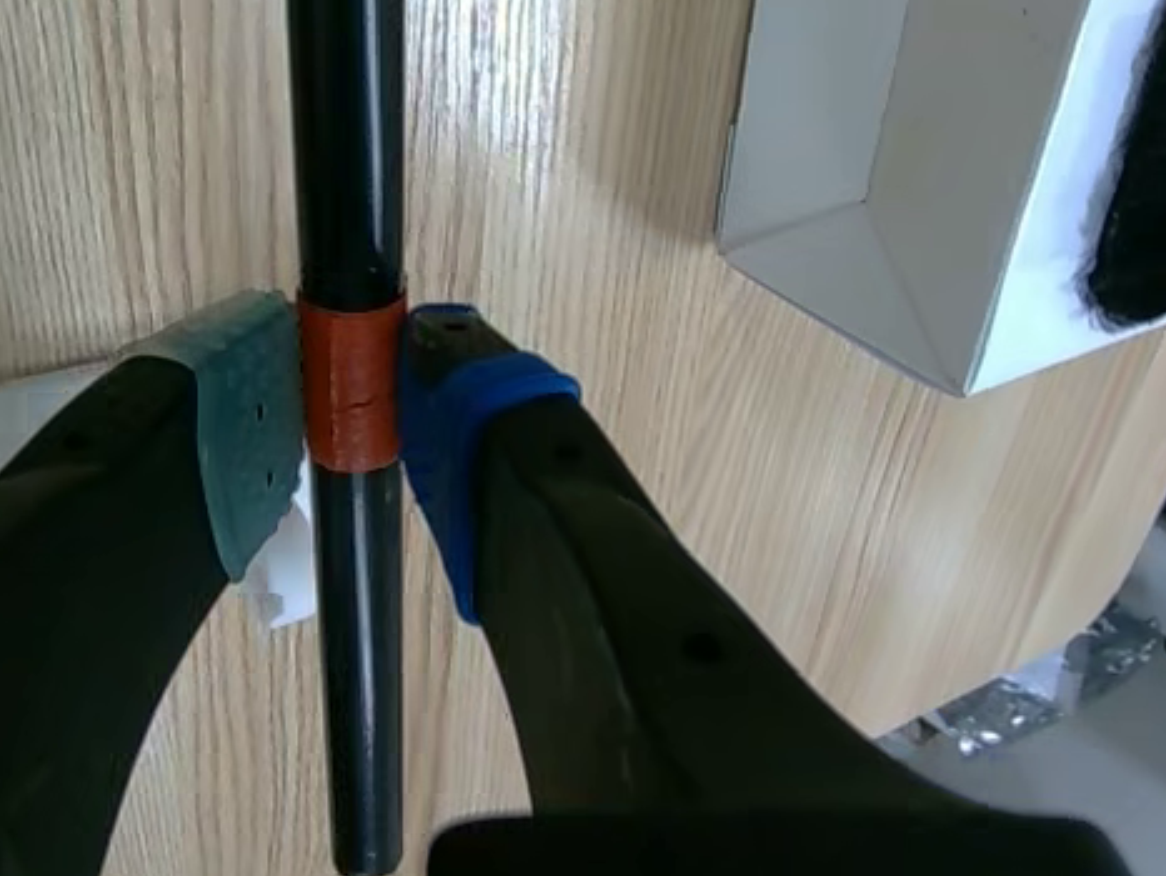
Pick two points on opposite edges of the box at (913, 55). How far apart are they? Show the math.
Physical span: about 7.9 cm
Opposite edges: (750, 30), (1128, 90)
Span in pixels = sqrt((1128 - 750)^2 + (90 - 30)^2) = 383 px
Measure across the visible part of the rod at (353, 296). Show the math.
Physical span: about 1.1 cm
Opposite edges: (298, 296), (403, 296)
Span in pixels = 403 - 298 = 105 px
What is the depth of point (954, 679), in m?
0.474
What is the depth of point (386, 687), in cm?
12.6
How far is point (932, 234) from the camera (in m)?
0.195
